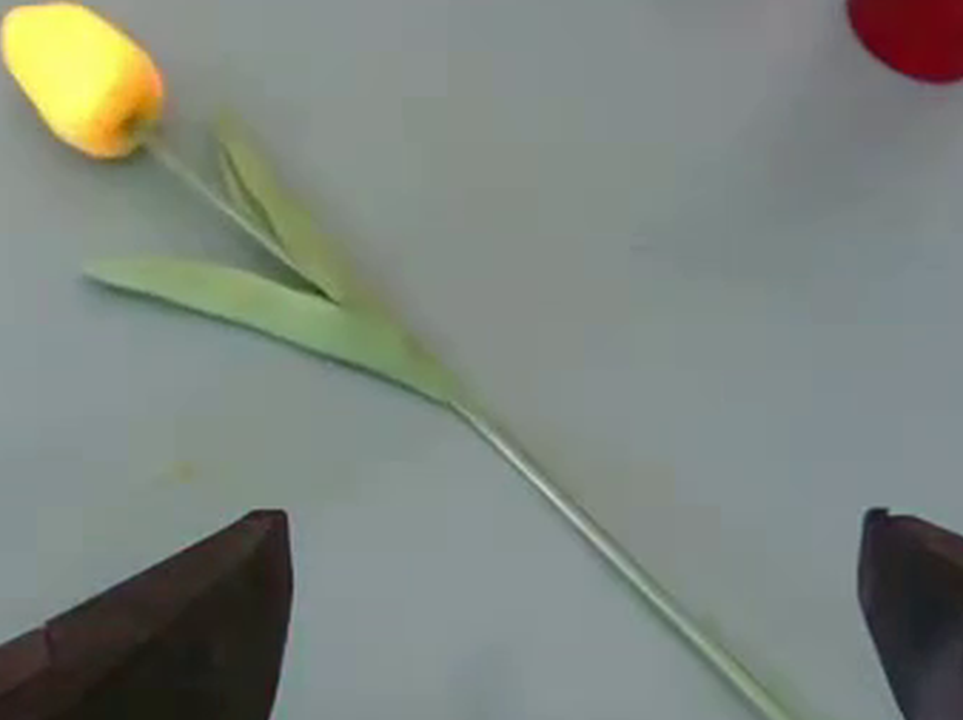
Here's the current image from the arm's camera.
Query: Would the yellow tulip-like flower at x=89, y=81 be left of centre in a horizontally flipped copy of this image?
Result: no
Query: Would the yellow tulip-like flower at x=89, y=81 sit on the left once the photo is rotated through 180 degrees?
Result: no
